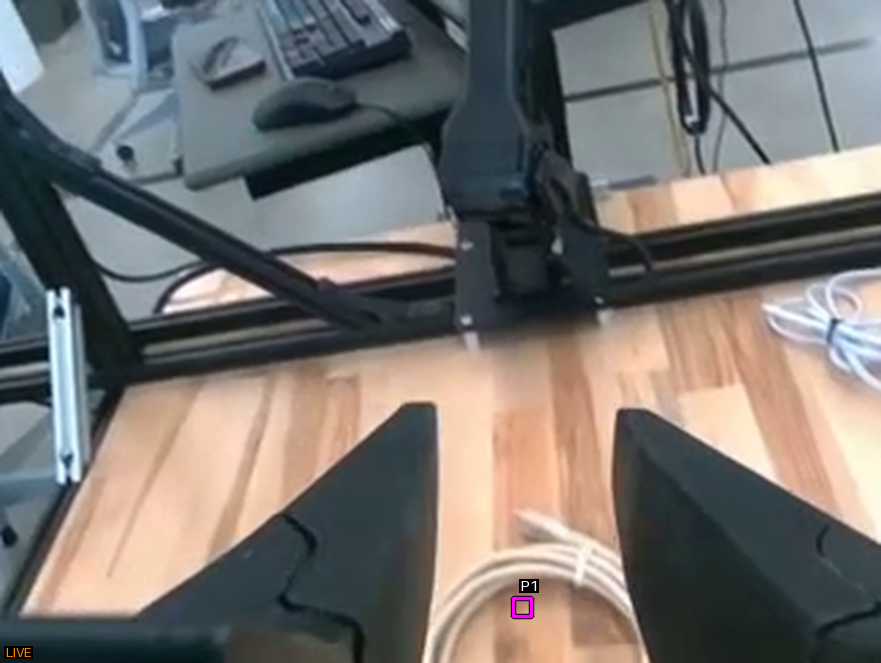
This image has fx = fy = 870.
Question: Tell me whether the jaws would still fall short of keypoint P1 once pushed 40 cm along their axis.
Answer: No

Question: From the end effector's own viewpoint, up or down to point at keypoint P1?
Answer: Down

